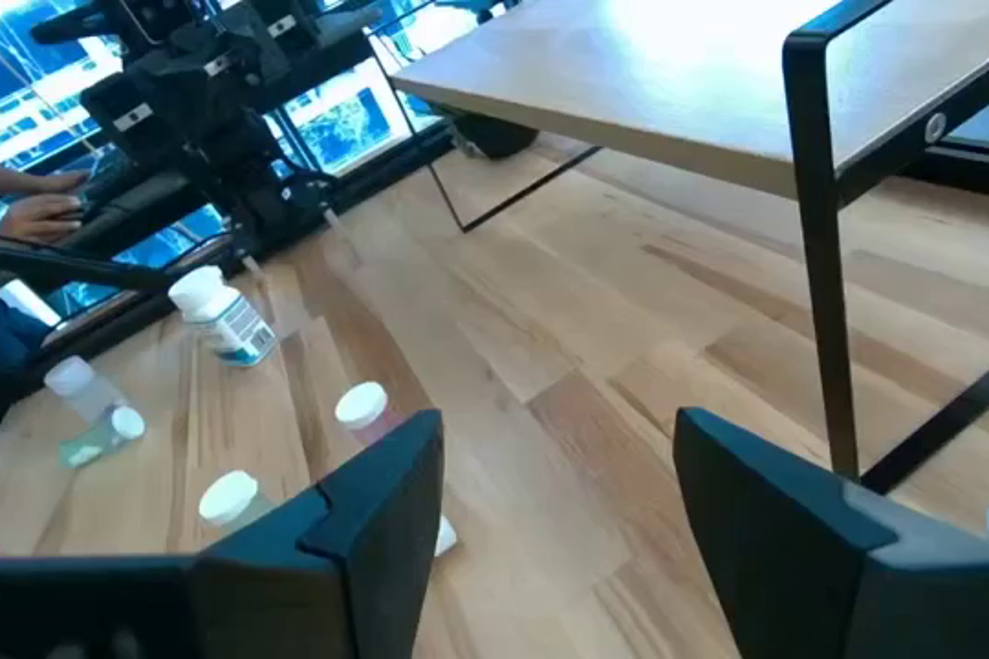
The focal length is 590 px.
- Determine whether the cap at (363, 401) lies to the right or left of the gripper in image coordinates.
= left
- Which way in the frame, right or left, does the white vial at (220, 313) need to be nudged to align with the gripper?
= right
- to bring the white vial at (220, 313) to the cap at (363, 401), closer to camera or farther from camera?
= closer
